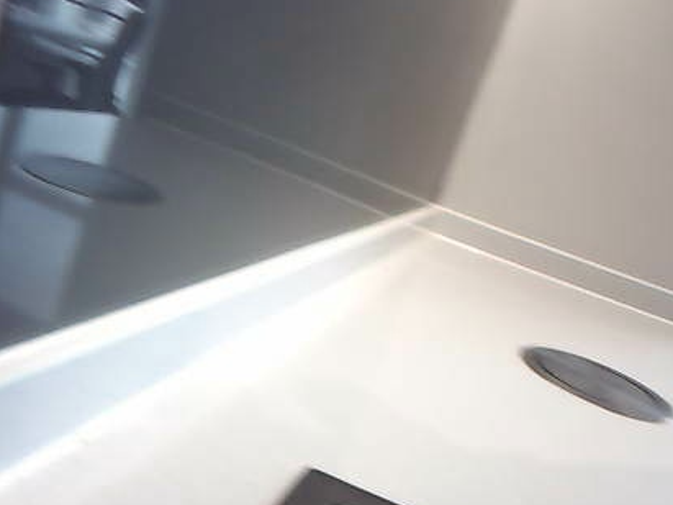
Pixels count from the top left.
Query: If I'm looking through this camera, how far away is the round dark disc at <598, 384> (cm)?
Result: Approximately 73.0cm
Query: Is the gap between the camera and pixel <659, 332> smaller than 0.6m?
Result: No
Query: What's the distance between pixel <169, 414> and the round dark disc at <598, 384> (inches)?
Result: Approximately 18.5in
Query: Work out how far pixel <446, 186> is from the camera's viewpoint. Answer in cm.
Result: Approximately 127.2cm
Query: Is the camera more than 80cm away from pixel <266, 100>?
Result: No
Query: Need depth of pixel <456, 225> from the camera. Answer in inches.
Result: Approximately 50.0in
